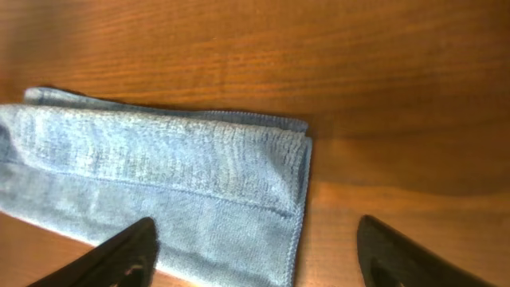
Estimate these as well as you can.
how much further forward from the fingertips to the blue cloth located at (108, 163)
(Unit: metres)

0.117

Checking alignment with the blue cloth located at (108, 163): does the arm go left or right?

left

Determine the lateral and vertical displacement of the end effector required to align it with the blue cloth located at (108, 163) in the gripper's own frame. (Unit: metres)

left 0.122; down 0.035

